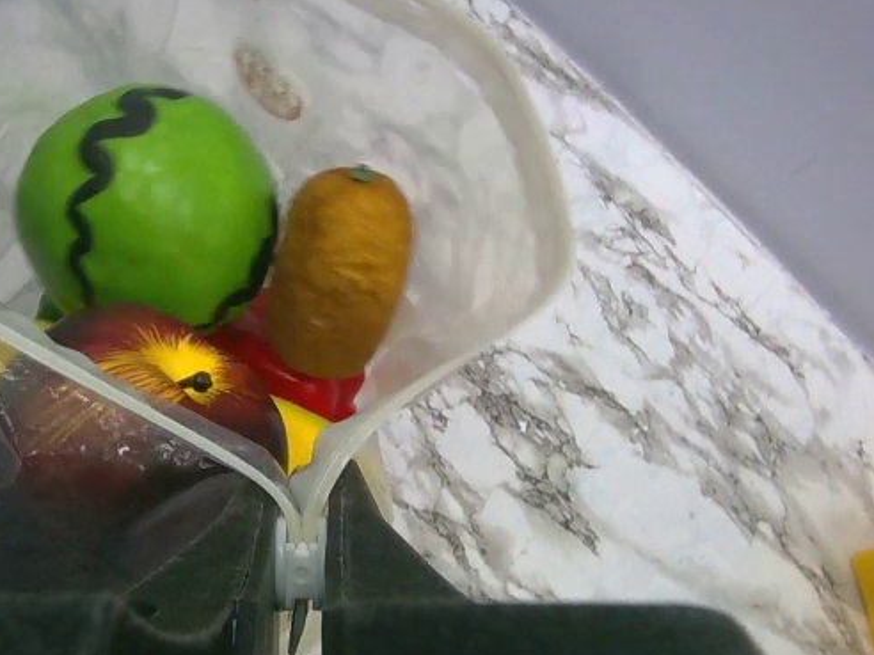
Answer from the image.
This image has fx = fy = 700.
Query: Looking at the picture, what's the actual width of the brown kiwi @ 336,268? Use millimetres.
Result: ~40 mm
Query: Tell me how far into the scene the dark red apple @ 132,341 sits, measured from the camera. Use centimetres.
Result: ~16.4 cm
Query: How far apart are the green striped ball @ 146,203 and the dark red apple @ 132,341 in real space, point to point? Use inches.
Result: ~1.9 in
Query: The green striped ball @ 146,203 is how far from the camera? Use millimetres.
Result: ~191 mm
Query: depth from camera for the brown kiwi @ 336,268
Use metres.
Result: ~0.201 m
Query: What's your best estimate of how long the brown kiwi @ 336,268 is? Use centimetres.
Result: ~6.5 cm
